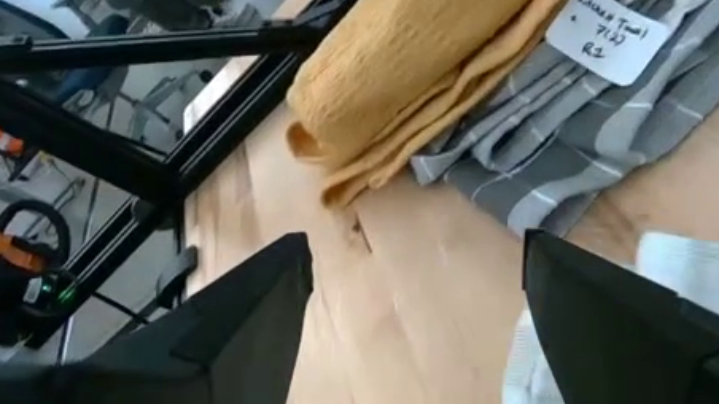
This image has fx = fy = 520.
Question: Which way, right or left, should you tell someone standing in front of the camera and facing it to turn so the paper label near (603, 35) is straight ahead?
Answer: left

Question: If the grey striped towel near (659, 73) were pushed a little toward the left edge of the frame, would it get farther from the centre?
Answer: no

